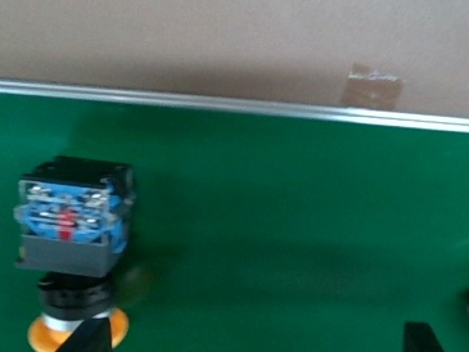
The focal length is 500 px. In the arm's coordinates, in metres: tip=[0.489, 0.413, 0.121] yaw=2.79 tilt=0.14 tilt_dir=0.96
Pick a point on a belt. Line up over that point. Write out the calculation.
Belt: at (266, 255)
Where the gripper would land: (273, 258)
Gap right in the picture ≈ -0.003 m
Gap up in the picture ≈ 0.002 m
Picture right, in the arm's axes = (cos(yaw), sin(yaw)) = (cos(2.79), sin(2.79)) = (-0.939, 0.344)
Picture up, in the arm's axes = (-sin(yaw), cos(yaw)) = (-0.344, -0.939)
Move = gap right × picture right + gap up × picture up = -0.003 × (-0.939, 0.344) + 0.002 × (-0.344, -0.939) = (0.002, -0.003) m
Goal = tip + move = (0.489, 0.413) + (0.002, -0.003) = (0.491, 0.410) m
Distance to move = √(0.002² + (-0.003)²) = 0.004 m
Lined up already (within 0.02 m)? 0.004 < 0.02, so yes
